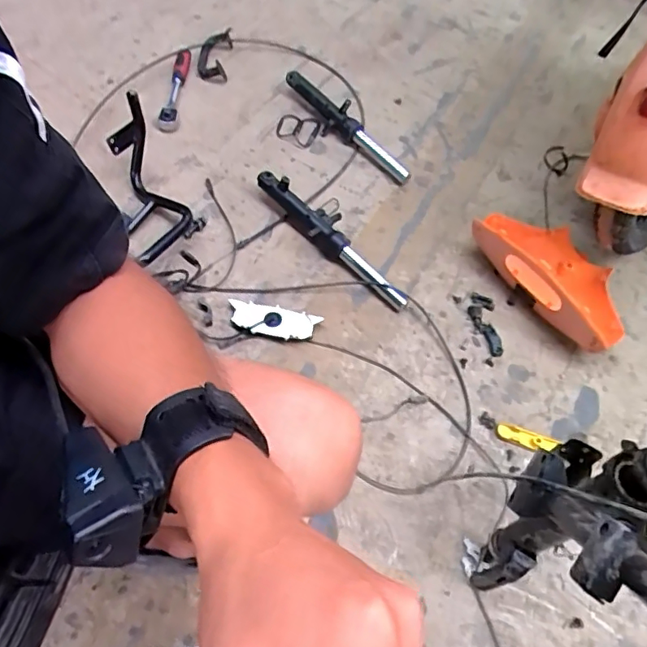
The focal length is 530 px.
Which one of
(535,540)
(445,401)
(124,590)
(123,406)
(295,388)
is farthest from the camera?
(445,401)

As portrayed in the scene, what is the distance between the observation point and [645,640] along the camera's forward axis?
26.53 inches

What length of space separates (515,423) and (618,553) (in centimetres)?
55.4

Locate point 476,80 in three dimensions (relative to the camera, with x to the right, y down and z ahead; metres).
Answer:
(0.309, -0.492, 1.078)

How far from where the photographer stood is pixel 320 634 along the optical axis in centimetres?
17.4

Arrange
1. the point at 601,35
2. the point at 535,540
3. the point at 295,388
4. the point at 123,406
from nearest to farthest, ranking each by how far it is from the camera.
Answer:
1. the point at 123,406
2. the point at 295,388
3. the point at 535,540
4. the point at 601,35

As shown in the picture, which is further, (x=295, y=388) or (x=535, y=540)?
(x=535, y=540)

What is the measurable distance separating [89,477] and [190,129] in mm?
886

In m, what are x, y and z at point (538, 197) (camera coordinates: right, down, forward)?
(0.401, -0.236, 0.995)

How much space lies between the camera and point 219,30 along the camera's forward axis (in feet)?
3.62

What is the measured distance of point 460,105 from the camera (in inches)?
41.87

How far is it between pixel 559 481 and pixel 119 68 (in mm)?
1164

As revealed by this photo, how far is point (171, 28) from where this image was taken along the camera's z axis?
1.13 metres

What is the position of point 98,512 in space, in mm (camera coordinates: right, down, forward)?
(-97, 82, 231)

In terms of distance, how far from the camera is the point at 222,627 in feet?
0.62

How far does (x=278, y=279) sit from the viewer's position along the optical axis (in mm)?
878

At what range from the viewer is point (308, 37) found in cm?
108.5

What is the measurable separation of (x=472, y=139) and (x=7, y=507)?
954 millimetres

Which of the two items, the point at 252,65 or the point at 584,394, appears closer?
the point at 584,394

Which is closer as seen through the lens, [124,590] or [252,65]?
[124,590]

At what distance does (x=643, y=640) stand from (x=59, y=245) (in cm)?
80.0

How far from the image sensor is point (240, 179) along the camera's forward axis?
0.96 meters

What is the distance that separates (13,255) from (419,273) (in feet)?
2.31
